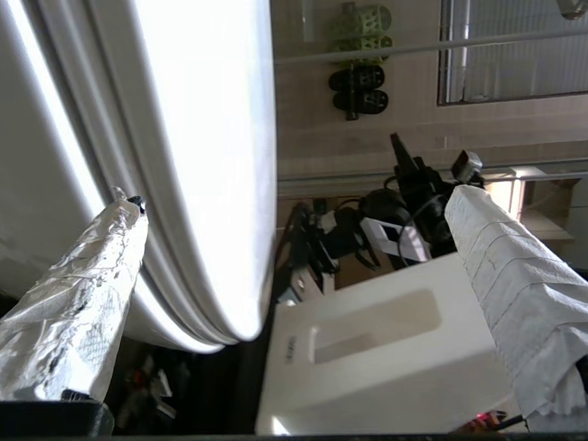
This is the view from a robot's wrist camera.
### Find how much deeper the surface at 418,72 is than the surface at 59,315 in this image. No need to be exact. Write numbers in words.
One hundred fifty-four centimetres

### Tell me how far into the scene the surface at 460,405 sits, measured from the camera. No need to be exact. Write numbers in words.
Thirty-seven centimetres

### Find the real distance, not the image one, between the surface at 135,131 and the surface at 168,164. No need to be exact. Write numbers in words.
Two centimetres

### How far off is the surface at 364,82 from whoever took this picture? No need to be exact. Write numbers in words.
One hundred sixty-five centimetres

